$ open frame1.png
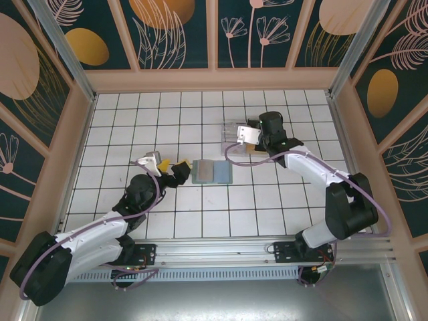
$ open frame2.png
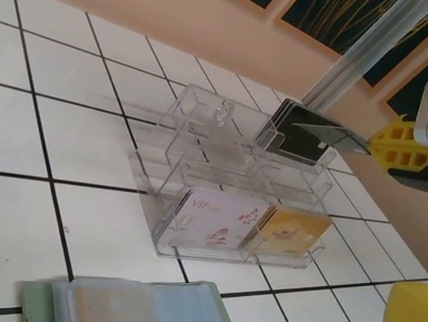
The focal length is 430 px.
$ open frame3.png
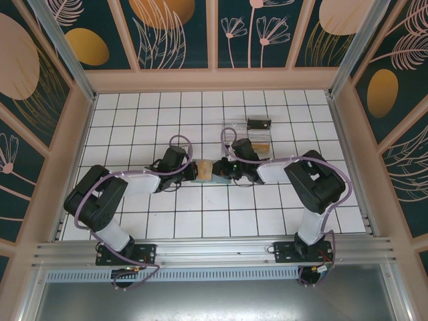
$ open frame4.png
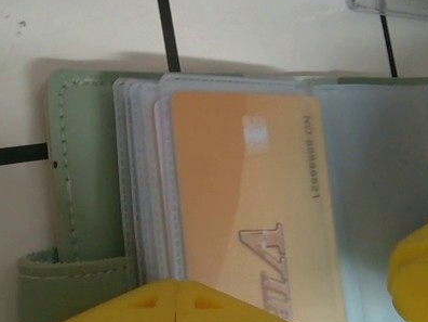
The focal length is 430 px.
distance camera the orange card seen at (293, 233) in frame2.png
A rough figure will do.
43 centimetres
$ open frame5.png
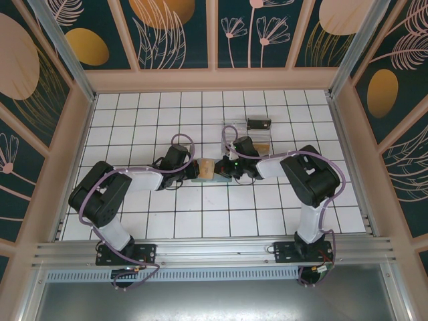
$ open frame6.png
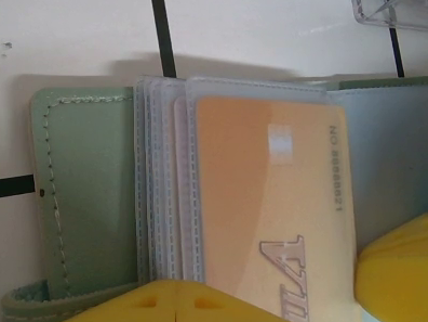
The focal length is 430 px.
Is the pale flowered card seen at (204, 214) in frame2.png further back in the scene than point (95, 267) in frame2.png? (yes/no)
Yes
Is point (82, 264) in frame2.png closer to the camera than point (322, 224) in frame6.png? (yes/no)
No
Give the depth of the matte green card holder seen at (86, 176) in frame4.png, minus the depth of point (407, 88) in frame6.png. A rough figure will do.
-6 centimetres
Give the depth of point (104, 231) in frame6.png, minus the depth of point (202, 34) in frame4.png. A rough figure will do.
-3 centimetres
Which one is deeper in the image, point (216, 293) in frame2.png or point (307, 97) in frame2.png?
Point (307, 97) in frame2.png
